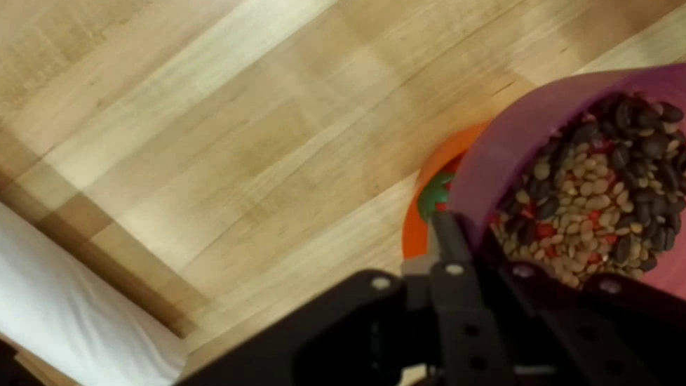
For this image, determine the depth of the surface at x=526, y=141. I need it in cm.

14.3

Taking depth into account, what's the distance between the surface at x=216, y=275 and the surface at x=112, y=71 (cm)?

13.7

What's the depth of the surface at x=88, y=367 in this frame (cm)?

30.2

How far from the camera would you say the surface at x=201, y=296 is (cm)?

34.3

